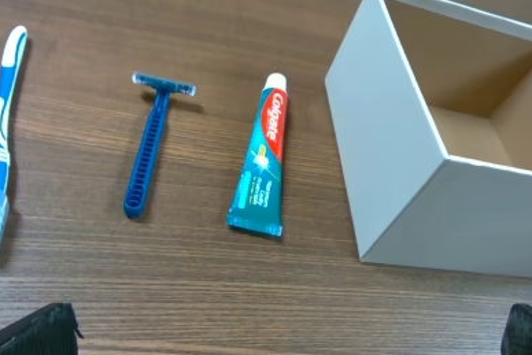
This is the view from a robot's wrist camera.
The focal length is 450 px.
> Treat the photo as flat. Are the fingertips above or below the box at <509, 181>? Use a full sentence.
The fingertips appear below the box at <509, 181> in the photo.
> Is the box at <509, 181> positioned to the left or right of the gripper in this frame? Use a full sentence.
The box at <509, 181> lies to the gripper's right.
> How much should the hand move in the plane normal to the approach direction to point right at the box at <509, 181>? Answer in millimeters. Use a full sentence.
To line the gripper up with the box at <509, 181> in its own frame, it should move 113 mm to the right and 36 mm down.
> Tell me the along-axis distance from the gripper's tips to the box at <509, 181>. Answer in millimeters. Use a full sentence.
For the fingertips to be even with the box at <509, 181>, the arm must advance 134 mm.
